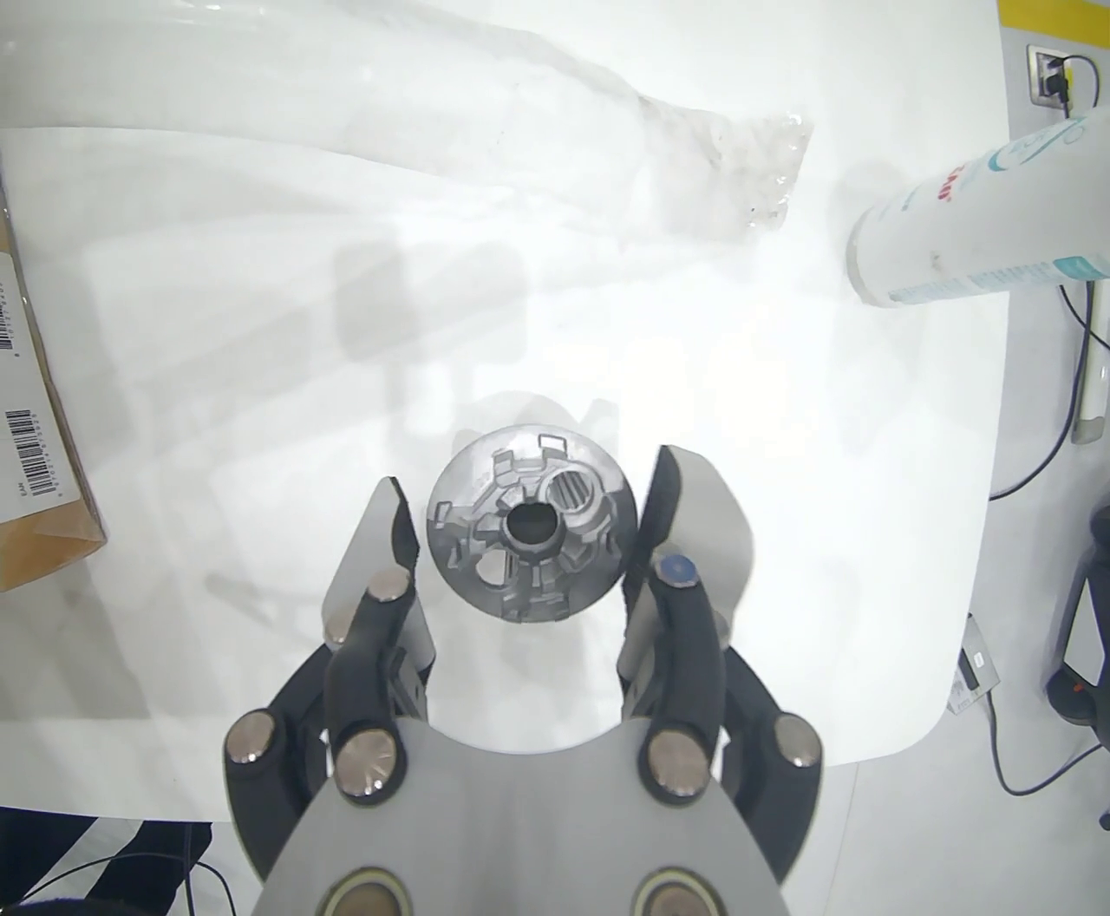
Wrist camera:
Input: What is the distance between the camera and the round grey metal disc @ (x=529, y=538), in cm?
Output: 11 cm
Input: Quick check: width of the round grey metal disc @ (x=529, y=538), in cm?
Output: 5 cm
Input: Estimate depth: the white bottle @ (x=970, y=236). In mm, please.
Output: 100 mm
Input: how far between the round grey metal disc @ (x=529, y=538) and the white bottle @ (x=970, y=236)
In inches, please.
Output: 6 in
